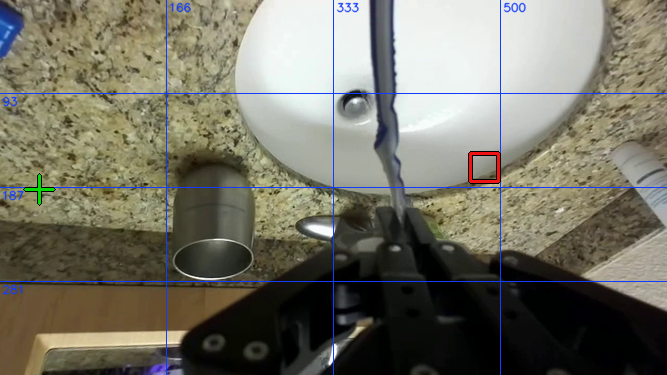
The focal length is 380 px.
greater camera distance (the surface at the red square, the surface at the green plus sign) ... surface at the red square
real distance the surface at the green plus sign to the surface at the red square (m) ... 0.557
